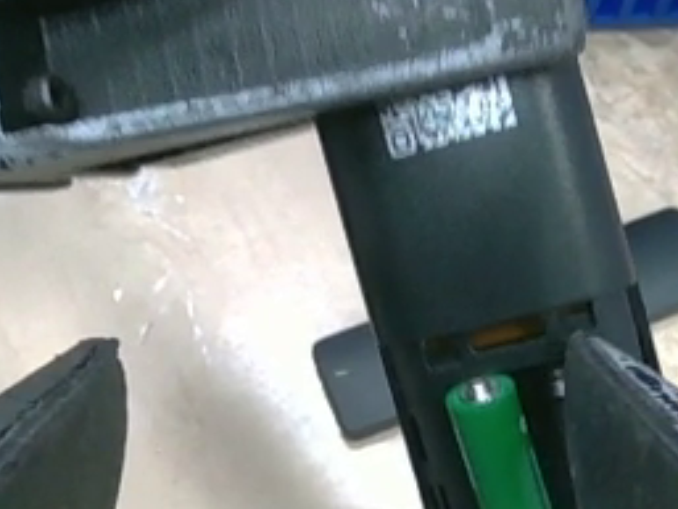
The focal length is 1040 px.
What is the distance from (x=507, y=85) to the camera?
0.145 m

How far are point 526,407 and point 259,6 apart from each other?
0.068 meters

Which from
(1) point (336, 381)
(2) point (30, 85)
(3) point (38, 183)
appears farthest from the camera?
(1) point (336, 381)

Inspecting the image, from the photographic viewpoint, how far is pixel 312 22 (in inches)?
5.51

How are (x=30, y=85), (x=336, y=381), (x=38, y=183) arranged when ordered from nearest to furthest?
1. (x=30, y=85)
2. (x=38, y=183)
3. (x=336, y=381)

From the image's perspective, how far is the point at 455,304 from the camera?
0.486 ft

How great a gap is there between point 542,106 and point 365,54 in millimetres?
26

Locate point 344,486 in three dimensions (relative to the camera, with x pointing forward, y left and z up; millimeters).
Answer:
(362, -2, -80)

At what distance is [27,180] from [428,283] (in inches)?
2.34

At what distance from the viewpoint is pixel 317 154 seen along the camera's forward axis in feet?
1.387

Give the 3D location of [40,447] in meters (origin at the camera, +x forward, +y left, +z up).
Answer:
(0.109, 0.031, -0.020)

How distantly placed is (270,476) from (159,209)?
0.118 meters

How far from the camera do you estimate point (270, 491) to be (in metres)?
0.362

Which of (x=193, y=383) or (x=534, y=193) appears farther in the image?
(x=193, y=383)

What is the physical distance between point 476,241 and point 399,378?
2.4 cm

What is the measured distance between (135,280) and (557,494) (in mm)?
275

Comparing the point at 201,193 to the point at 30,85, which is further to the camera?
the point at 201,193

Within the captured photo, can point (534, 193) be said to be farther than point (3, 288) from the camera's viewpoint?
No

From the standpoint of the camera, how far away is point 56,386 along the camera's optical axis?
0.121 metres

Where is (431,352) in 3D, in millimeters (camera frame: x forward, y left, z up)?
(152, -13, -14)

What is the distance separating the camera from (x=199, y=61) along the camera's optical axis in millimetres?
143

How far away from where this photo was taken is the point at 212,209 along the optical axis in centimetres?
41.4

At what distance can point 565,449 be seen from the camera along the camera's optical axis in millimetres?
151
